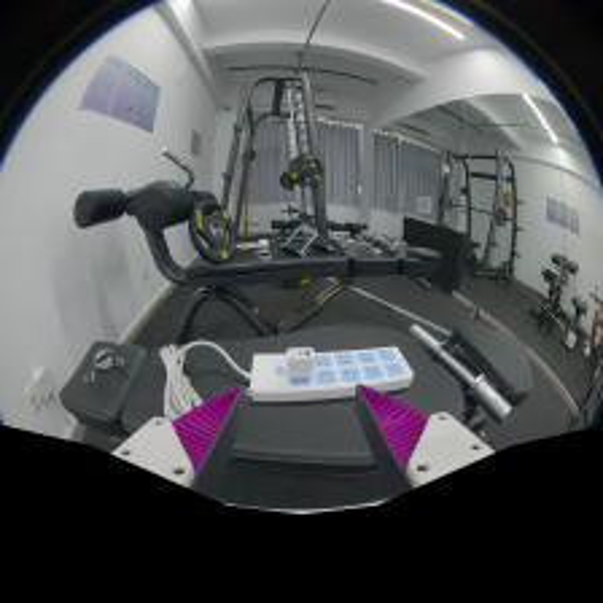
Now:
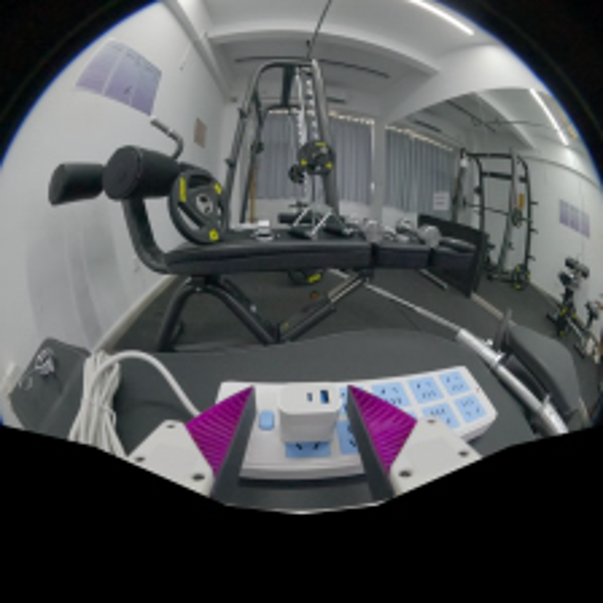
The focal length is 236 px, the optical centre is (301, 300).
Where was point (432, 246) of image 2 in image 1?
[400, 257]
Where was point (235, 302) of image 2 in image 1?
[241, 306]
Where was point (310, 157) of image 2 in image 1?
[300, 170]
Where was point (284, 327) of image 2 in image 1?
[280, 325]
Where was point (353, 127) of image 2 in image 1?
[342, 132]
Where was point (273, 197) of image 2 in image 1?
[265, 202]
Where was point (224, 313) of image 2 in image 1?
[226, 315]
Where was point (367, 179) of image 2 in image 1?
[355, 182]
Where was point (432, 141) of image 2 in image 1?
[419, 143]
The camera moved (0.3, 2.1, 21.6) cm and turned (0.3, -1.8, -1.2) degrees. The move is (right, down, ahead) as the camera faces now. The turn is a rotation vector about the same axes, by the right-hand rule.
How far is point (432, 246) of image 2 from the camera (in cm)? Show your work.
Match in image 1: (400, 257)
Lens distortion: too large to triangulate
Depth by eye ~ 74.2 cm
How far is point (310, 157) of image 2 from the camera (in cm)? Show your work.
Match in image 1: (300, 170)
Lens distortion: too large to triangulate
Depth by eye ~ 168.4 cm
